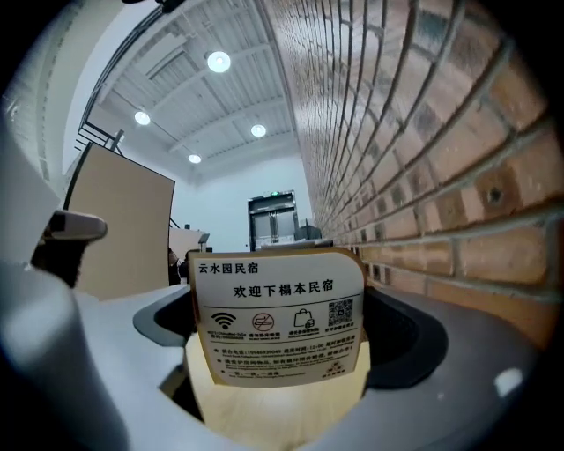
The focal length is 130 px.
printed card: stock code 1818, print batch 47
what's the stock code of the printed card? the printed card's stock code is 1818.
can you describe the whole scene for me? a gripper's two jaws are around a white printed card with chinese text, icons and a qr code on it. a brick wall runs along the right, and a beige panel stands on the left. behind them is a tall room with white walls, round ceiling lights and a door at the far end.
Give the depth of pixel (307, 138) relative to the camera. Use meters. About 1.5 m.
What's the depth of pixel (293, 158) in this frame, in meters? About 4.8 m.
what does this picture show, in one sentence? it's a wide-angle view from a gripper with a printed chinese guesthouse welcome card between its jaws, in a bright room with a brick wall.
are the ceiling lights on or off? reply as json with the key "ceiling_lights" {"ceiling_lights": "on"}
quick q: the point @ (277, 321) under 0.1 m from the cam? Yes.
